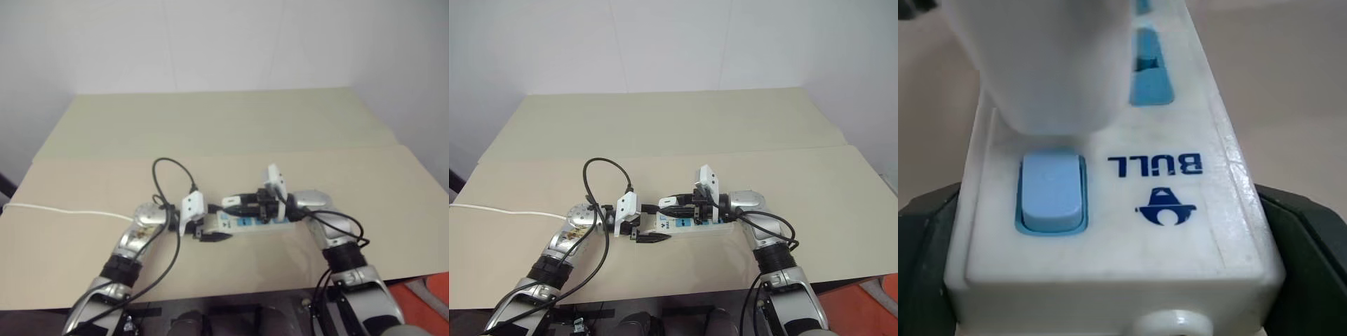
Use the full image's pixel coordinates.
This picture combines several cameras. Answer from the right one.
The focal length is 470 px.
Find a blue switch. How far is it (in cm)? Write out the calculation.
Pixel: (1053, 190)
Endpoints: (1018, 191), (1083, 191)
Apparent span = 1083 − 1018 = 65 px
Real span ≈ 1.2 cm
Depth = focal length × real span ÷ apparent span = 470 × 1.2 ÷ 65 = 8.7 cm
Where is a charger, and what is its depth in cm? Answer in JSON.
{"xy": [1021, 12], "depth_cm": 5.7}
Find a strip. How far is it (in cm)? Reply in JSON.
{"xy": [1174, 223], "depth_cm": 8.3}
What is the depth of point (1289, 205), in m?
0.08
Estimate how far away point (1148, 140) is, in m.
0.10
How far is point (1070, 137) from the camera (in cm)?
9.8
